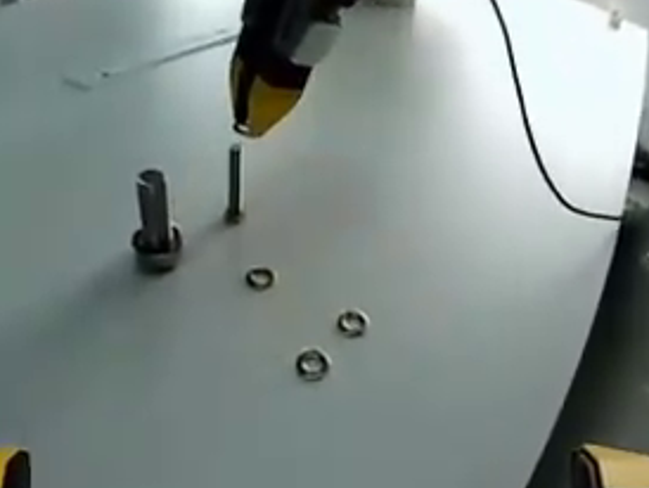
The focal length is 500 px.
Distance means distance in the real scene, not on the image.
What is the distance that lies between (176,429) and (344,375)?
97 mm

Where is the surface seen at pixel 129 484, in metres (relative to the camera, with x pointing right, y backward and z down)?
(-0.090, -0.205, 0.114)

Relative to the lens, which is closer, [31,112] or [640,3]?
[31,112]

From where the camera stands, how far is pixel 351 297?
0.322 m

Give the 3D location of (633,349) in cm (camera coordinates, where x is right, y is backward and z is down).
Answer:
(23.3, -32.0, 7.8)

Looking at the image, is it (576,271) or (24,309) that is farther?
(576,271)

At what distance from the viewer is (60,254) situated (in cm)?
31.2

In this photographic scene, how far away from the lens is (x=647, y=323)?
0.339 m

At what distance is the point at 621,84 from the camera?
2.850 ft

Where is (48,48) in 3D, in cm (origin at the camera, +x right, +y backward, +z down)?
(-40.1, -61.7, -29.0)

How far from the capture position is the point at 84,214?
1.140ft

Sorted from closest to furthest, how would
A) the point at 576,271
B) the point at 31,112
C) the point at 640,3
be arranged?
the point at 576,271
the point at 31,112
the point at 640,3

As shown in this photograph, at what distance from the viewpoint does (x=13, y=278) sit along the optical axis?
287 millimetres

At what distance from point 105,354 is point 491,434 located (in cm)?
22.1

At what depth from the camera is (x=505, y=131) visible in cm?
56.2

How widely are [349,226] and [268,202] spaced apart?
0.065 meters

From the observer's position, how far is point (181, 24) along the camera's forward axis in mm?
729

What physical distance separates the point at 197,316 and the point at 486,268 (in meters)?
0.211

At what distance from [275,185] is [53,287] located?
195 millimetres

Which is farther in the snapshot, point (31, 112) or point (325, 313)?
point (31, 112)

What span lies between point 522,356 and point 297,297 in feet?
0.495

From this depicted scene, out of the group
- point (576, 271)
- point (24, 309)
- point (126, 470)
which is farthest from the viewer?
point (576, 271)

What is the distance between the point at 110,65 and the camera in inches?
22.78
